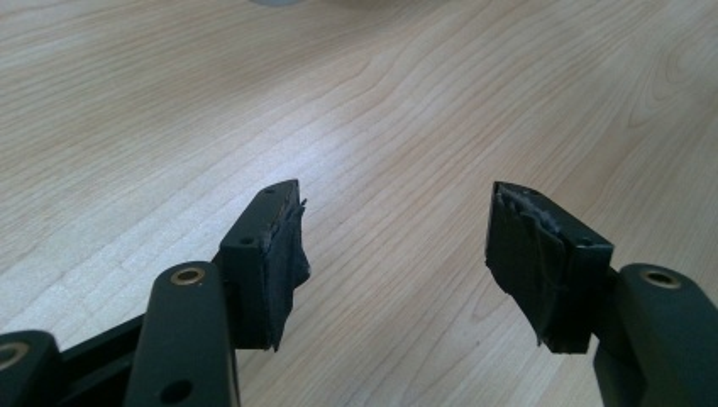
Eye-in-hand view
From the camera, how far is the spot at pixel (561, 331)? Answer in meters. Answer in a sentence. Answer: In this image, the depth of the spot at pixel (561, 331) is roughly 0.077 meters.
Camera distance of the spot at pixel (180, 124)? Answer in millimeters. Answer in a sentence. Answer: The spot at pixel (180, 124) lies at roughly 153 millimeters from the camera.
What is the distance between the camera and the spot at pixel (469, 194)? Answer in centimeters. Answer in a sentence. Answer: The depth of the spot at pixel (469, 194) is 18.8 centimeters.
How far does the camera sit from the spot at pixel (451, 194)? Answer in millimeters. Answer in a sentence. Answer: Relative to the camera, the spot at pixel (451, 194) sits at a depth of 185 millimeters.
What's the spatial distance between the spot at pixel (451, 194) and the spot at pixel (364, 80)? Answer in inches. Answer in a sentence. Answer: In the real scene, the spot at pixel (451, 194) and the spot at pixel (364, 80) are separated by 2.9 inches, point to point.
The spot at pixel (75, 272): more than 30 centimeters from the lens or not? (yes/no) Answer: No
